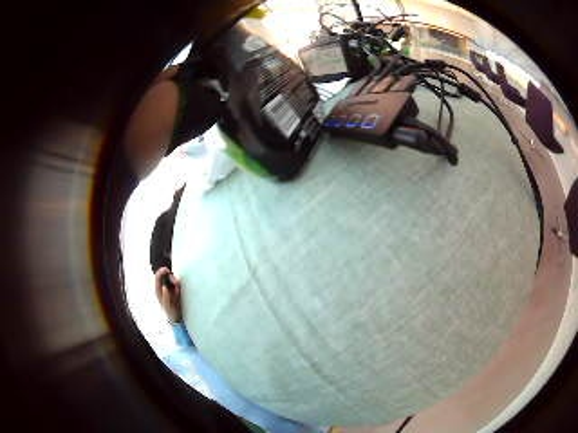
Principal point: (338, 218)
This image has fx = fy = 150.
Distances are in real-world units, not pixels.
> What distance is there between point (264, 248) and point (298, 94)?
0.141 m
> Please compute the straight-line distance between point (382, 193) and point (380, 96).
0.079 m
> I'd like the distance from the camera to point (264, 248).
0.117 m
